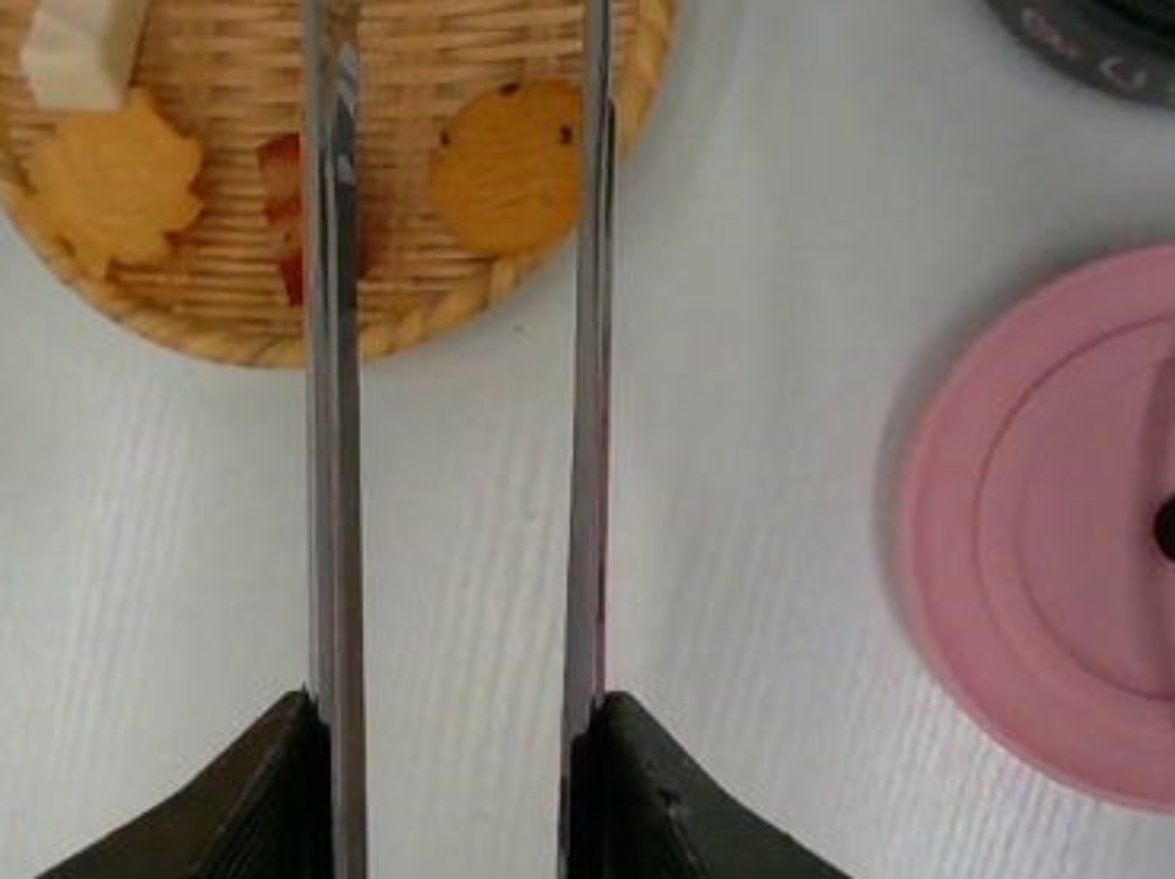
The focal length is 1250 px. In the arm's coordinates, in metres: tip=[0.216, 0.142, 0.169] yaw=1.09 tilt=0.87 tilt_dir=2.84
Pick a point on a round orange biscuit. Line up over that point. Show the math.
Round orange biscuit: pixel (507, 160)
Going straight down, the gripper lands at: (594, 608)
Gap right in the picture ≈ -0.018 m
Gap up in the picture ≈ 0.101 m
Picture right, in the arm's axes = (cos(yaw), sin(yaw)) = (cos(1.09), sin(1.09)) = (0.462, 0.887)
Picture up, in the arm's axes = (-sin(yaw), cos(yaw)) = (-0.887, 0.462)
Move = gap right × picture right + gap up × picture up = -0.018 × (0.462, 0.887) + 0.101 × (-0.887, 0.462) = (-0.098, 0.031) m
New position = tip + move = (0.216, 0.142) + (-0.098, 0.031) = (0.118, 0.173) m
Distance to move = √((-0.098)² + 0.031²) = 0.103 m
Lined up before moving (within 0.02 m)? 0.103 ≥ 0.02, so no
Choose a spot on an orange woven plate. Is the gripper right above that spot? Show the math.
Orange woven plate: pixel (472, 1)
Going straight down, the gripper lands at: (594, 608)
Gap right in the picture ≈ -0.028 m
Gap up in the picture ≈ 0.143 m
Picture right, in the arm's axes = (cos(yaw), sin(yaw)) = (cos(1.09), sin(1.09)) = (0.462, 0.887)
Picture up, in the arm's axes = (-sin(yaw), cos(yaw)) = (-0.887, 0.462)
Move = gap right × picture right + gap up × picture up = -0.028 × (0.462, 0.887) + 0.143 × (-0.887, 0.462) = (-0.140, 0.041) m
New position = tip + move = (0.216, 0.142) + (-0.140, 0.041) = (0.076, 0.183) m
Distance to move = √((-0.140)² + 0.041²) = 0.146 m
Lined up (within 0.02 m)? 0.146 ≥ 0.02, so no
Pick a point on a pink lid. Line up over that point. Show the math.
Pink lid: pixel (1090, 415)
Going straight down, the gripper lands at: (594, 608)
Gap right in the picture ≈ 0.107 m
Gap up in the picture ≈ 0.046 m
Picture right, in the arm's axes = (cos(yaw), sin(yaw)) = (cos(1.09), sin(1.09)) = (0.462, 0.887)
Picture up, in the arm's axes = (-sin(yaw), cos(yaw)) = (-0.887, 0.462)
Move = gap right × picture right + gap up × picture up = 0.107 × (0.462, 0.887) + 0.046 × (-0.887, 0.462) = (0.009, 0.116) m
New position = tip + move = (0.216, 0.142) + (0.009, 0.116) = (0.225, 0.258) m
Distance to move = √(0.009² + 0.116²) = 0.116 m
Lined up before moving (within 0.02 m)? 0.116 ≥ 0.02, so no
